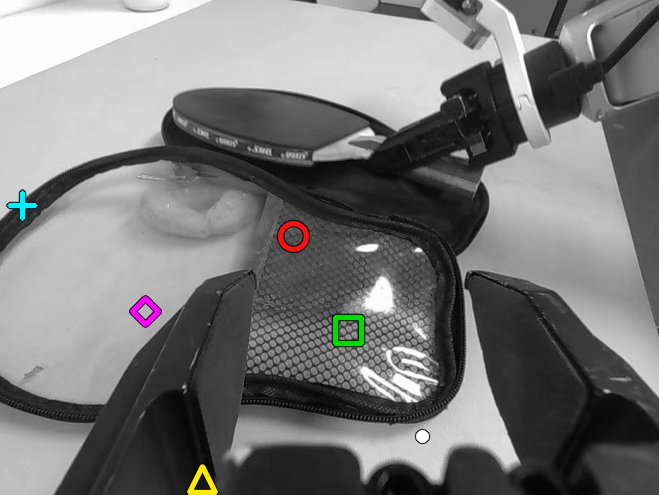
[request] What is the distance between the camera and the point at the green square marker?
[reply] approx. 8.4 inches
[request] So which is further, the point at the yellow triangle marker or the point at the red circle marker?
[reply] the point at the red circle marker
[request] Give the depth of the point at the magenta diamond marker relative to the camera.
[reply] approx. 9.0 inches
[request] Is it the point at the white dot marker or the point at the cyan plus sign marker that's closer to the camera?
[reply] the point at the white dot marker
